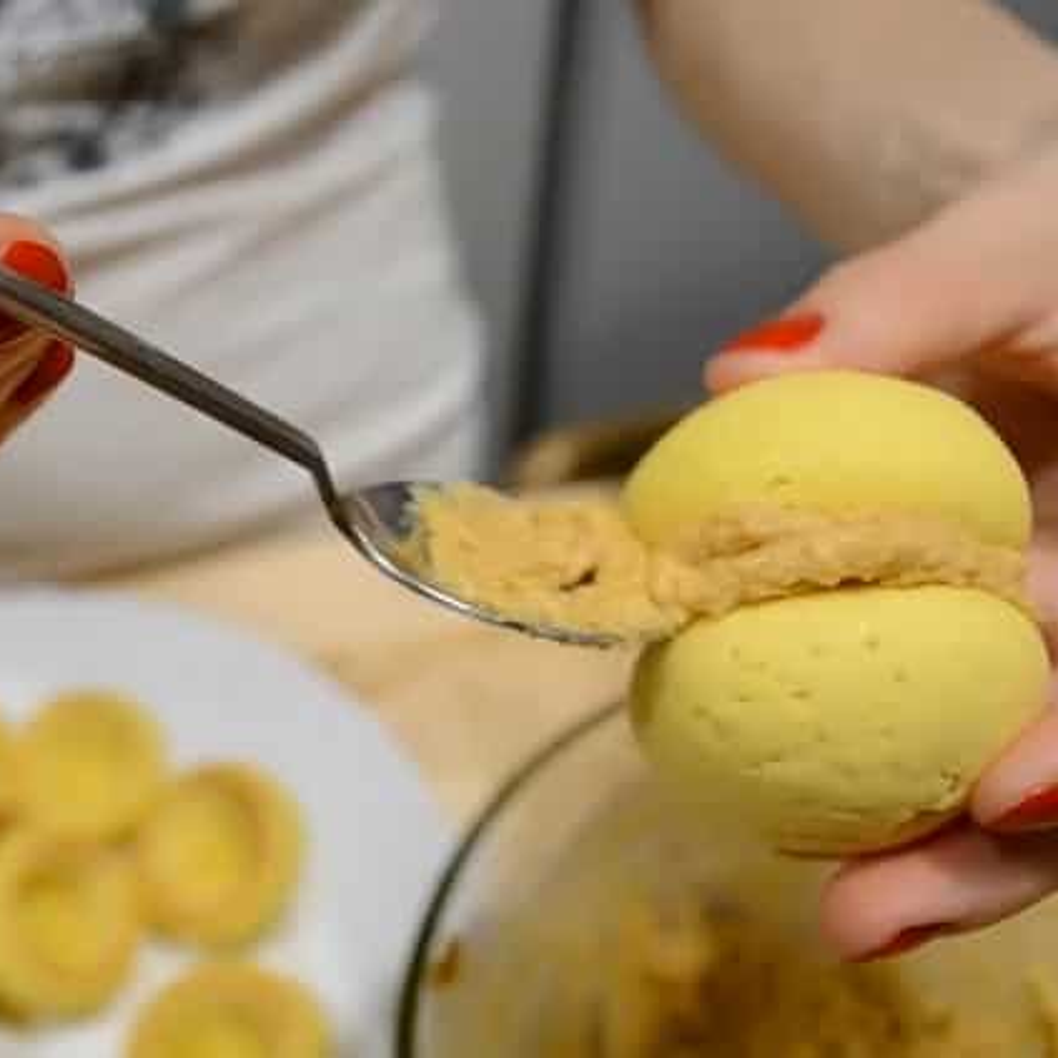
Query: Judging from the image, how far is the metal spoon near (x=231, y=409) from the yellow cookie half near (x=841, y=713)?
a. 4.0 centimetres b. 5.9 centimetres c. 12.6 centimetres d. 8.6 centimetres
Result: d. 8.6 centimetres
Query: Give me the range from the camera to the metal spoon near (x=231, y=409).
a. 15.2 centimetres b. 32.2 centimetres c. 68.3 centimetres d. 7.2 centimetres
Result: b. 32.2 centimetres
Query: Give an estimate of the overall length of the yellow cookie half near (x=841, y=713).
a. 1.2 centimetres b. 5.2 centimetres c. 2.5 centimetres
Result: b. 5.2 centimetres
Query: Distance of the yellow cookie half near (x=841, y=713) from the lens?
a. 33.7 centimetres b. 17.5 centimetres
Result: a. 33.7 centimetres
